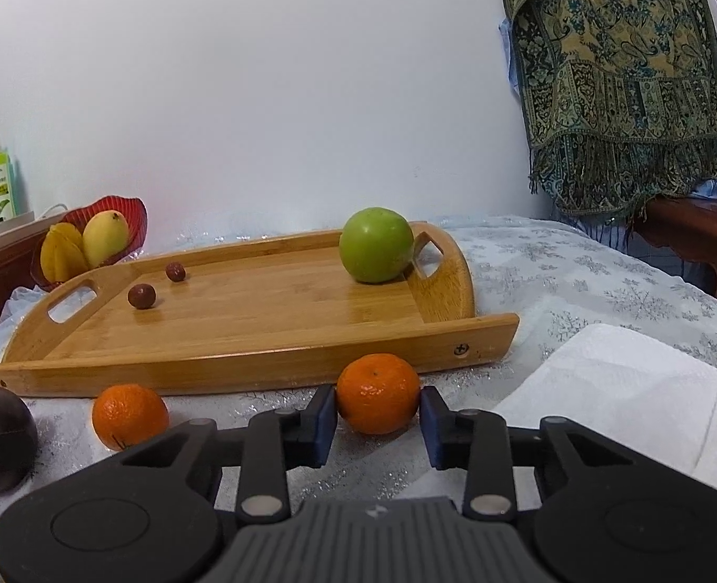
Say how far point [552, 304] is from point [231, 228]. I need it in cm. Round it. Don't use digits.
sixty-three centimetres

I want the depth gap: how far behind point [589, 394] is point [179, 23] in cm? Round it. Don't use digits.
forty-three centimetres

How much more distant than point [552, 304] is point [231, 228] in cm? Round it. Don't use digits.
forty-eight centimetres

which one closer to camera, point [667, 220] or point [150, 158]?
point [667, 220]

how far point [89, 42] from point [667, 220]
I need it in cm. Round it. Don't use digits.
one hundred seventeen centimetres

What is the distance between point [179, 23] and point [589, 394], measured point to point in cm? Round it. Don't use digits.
eighty-six centimetres

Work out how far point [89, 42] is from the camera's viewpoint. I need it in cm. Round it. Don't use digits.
fifty-seven centimetres

